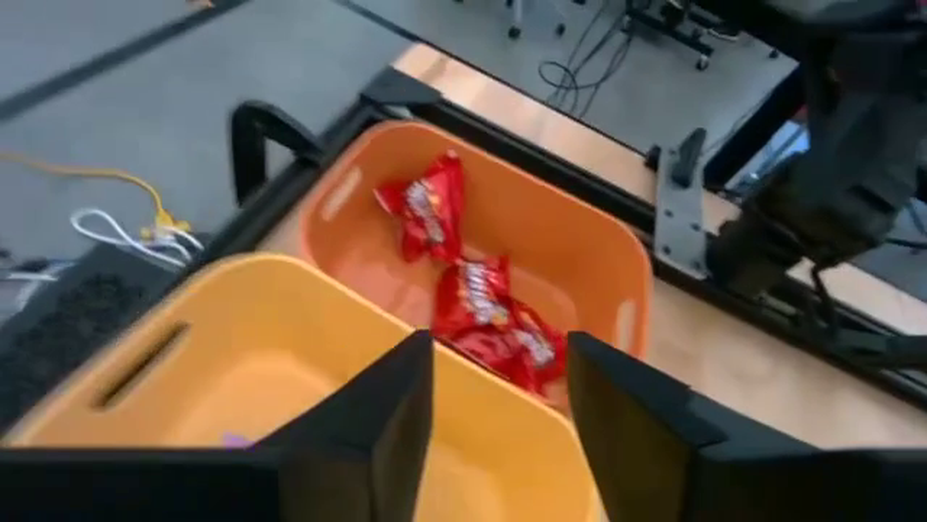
fingertips—the red packet @ <471, 295> distance?
a) 11.6 centimeters
b) 6.4 centimeters
c) 21.0 centimeters
d) 3.5 centimeters

c)

The yellow bin @ <262, 335> sits on which side of the fingers, left or right?
a) left
b) right

a)

Tell me the distance from the viewpoint to the red sweet @ <423, 200>.
a) 32.5 centimeters
b) 12.9 centimeters
c) 20.5 centimeters

a)

